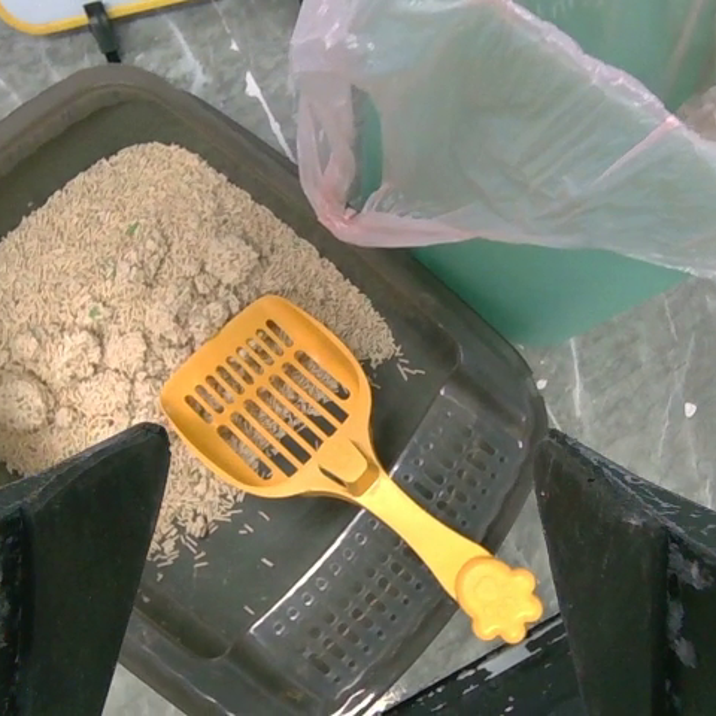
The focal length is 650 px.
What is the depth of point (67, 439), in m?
0.384
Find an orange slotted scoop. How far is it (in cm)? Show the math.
Location: (266, 396)
Opposite edges: (212, 341), (514, 642)
Apparent span = √((514 - 212)² + (642 - 341)²) = 426 px
Real span ≈ 23.7 cm
Distance from the camera = focal length · real span / apparent span = 650 · 23.7 / 426 = 36.2 cm
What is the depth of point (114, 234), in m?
0.402
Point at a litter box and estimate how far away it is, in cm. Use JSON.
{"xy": [288, 637], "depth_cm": 32.0}
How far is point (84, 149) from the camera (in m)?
0.392
